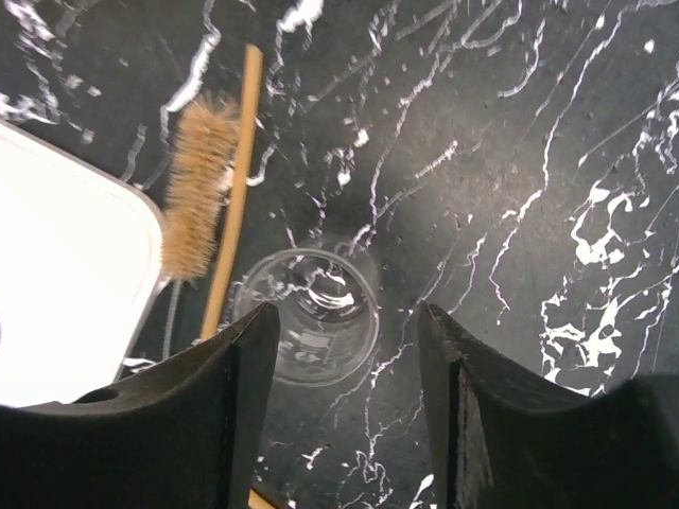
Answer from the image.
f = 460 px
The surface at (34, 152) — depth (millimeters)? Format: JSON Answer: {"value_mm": 252}
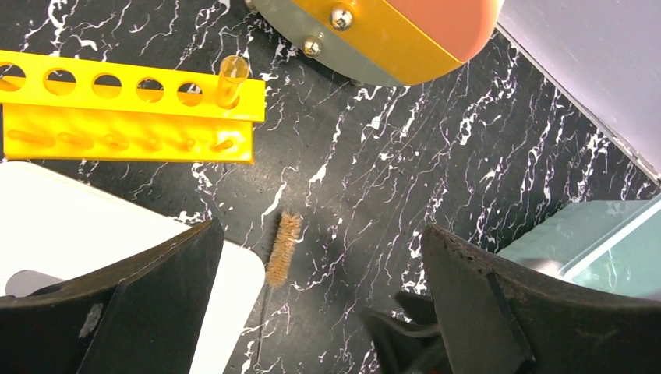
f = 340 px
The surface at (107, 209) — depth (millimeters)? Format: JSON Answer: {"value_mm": 346}
